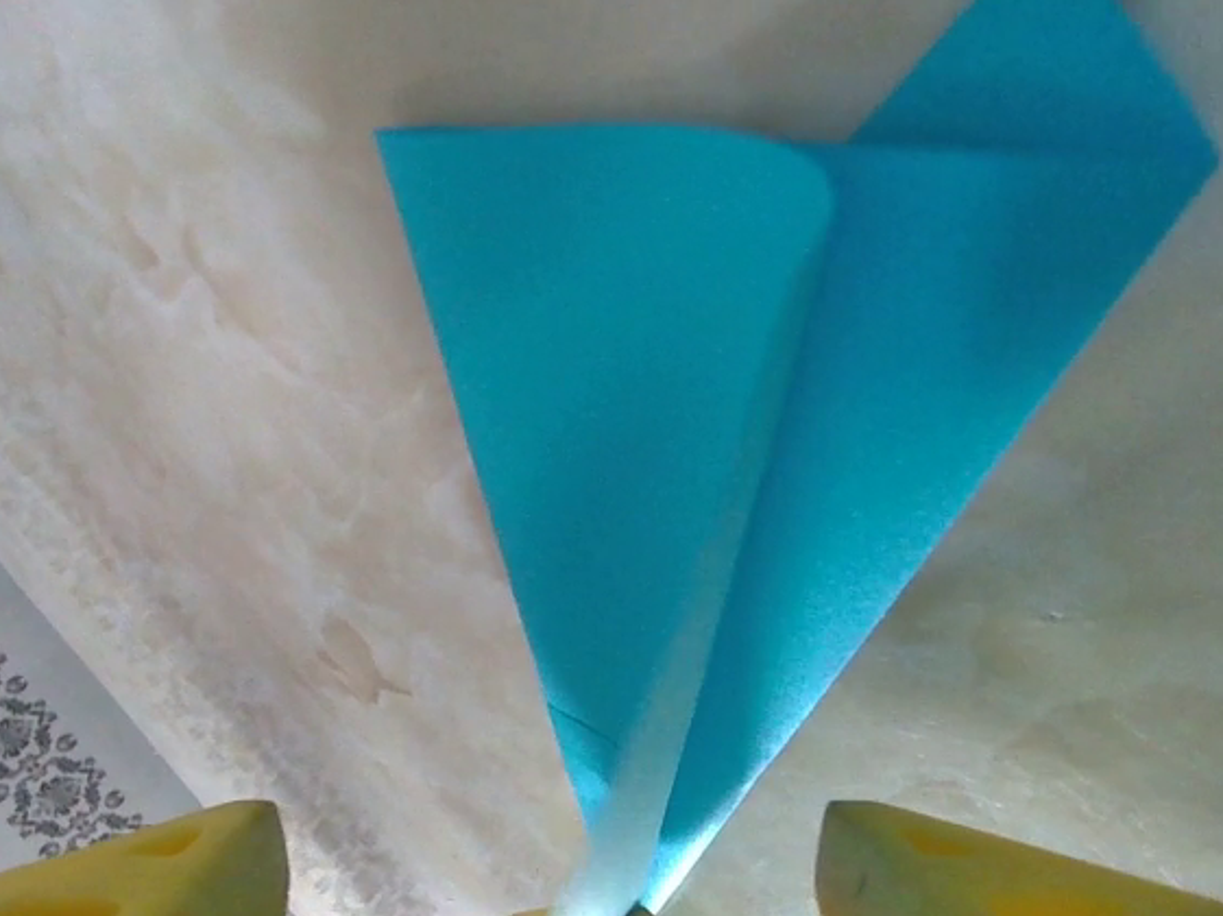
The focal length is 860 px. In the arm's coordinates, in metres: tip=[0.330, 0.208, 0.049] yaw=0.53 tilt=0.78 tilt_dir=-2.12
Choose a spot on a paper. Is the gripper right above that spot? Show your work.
Paper: at (1023, 171)
Spot straight below the gripper: (716, 658)
Gap right in the image ~ 0.013 m
Gap up in the image ~ 0.066 m
Image right, in the arm's axes = (cos(yaw), sin(yaw)) = (cos(0.53), sin(0.53)) = (0.863, 0.506)
Image up, in the arm's axes = (-sin(yaw), cos(yaw)) = (-0.506, 0.863)
Move = gap right * image right + gap up * image up = 0.013 * (0.863, 0.506) + 0.066 * (-0.506, 0.863) = (-0.022, 0.064) m
New position = tip + move = (0.330, 0.208) + (-0.022, 0.064) = (0.308, 0.272) m
Distance to move = sqrt((-0.022)**2 + 0.064**2) = 0.068 m
Lined up (within 0.02 m)? 0.068 >= 0.02, so no
